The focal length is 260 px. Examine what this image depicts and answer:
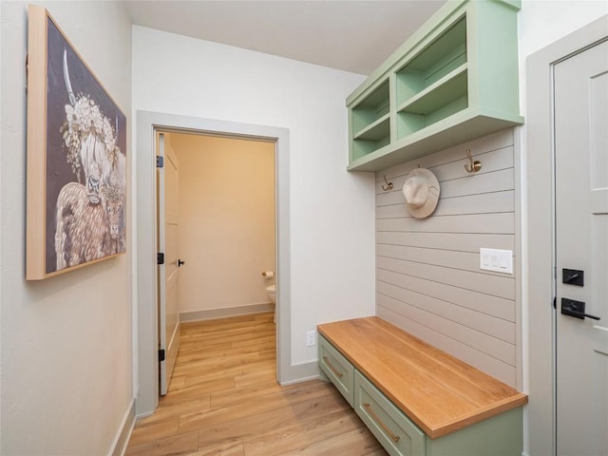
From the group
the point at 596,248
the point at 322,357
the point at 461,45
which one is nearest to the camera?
the point at 596,248

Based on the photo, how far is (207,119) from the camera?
1841 millimetres

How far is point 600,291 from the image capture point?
101cm

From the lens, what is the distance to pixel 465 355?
1.49 metres

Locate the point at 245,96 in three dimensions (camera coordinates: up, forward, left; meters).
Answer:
(0.99, 1.96, 0.44)

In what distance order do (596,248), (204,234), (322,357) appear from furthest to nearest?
1. (204,234)
2. (322,357)
3. (596,248)

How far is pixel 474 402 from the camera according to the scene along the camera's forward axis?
1.16 metres

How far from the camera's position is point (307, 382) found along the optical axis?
2.08 m

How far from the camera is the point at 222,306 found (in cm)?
349

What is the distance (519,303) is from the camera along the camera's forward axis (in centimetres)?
124

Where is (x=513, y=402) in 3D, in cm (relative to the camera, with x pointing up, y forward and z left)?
(-79, 118, -95)

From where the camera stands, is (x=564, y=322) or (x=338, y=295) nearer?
(x=564, y=322)

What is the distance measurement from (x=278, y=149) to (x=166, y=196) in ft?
3.08

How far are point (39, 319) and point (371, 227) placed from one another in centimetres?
210

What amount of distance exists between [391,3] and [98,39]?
161 centimetres

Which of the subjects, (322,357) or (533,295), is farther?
(322,357)

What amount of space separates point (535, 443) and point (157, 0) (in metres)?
3.06

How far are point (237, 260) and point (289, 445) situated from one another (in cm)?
242

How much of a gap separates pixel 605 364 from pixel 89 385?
2063 mm

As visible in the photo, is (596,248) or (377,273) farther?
(377,273)

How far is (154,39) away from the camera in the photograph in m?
1.76

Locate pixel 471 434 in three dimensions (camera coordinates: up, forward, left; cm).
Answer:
(-89, 111, -72)

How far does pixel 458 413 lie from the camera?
43.1 inches
